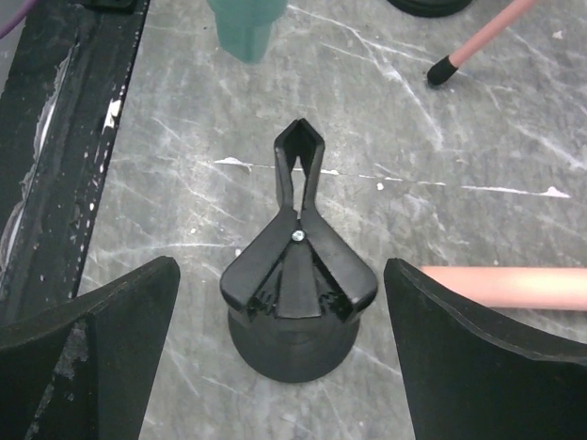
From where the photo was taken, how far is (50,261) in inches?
14.04

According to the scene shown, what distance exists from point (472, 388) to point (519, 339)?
0.50 inches

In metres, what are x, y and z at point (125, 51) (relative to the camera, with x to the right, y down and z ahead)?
(-0.172, -0.173, 0.415)

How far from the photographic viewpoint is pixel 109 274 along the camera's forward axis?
0.356 metres

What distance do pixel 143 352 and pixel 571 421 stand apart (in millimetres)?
105

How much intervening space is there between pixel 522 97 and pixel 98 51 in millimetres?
431

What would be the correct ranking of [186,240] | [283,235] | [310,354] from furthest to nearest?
1. [186,240]
2. [310,354]
3. [283,235]

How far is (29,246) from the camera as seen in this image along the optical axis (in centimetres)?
35.9

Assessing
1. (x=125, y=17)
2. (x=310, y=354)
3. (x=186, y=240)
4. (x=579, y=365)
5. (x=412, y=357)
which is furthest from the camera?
(x=125, y=17)

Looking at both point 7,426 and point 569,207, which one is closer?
point 7,426

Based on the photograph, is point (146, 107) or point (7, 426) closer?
point (7, 426)

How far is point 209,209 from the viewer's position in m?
0.372

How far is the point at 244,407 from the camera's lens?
1.075ft

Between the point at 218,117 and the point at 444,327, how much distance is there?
34.7cm

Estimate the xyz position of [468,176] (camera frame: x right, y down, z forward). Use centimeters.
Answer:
(16.3, -4.1, 38.1)

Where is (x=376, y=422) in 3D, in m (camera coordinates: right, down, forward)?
(0.066, 0.162, 0.325)

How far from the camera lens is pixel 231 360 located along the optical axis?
337mm

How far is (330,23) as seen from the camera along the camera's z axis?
426mm

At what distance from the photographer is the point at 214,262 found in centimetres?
35.9

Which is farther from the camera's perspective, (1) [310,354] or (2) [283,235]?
(1) [310,354]

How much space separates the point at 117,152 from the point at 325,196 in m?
0.201

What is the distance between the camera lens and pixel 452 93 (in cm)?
40.4

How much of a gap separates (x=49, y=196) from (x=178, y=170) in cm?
11.9
